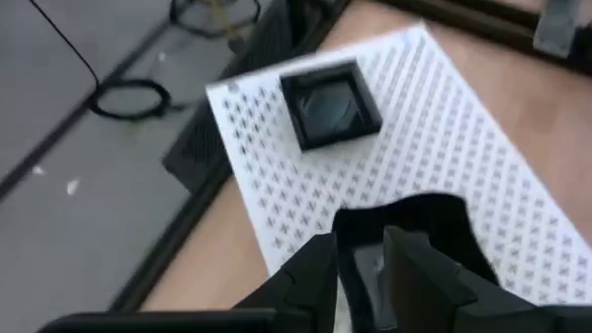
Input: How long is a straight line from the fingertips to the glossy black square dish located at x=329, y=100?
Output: 168 mm
